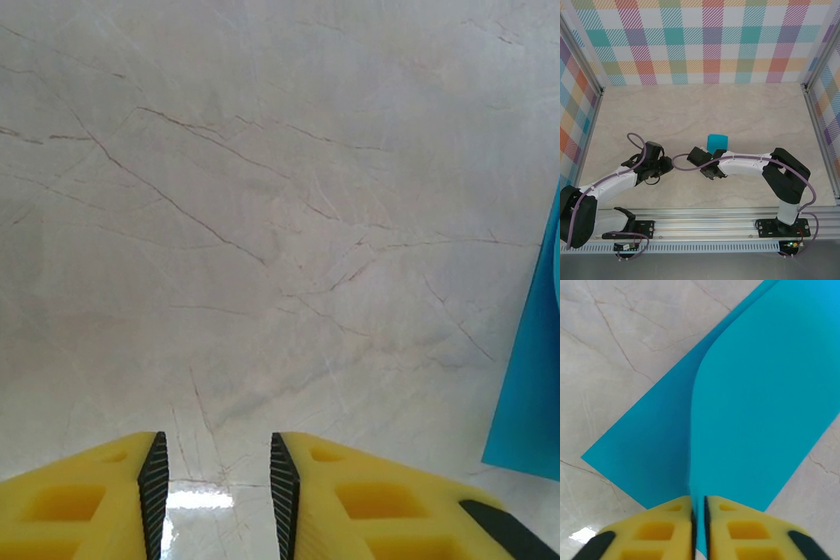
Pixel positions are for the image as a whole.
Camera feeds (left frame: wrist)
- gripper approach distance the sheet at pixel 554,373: 103 mm
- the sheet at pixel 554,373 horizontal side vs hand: right
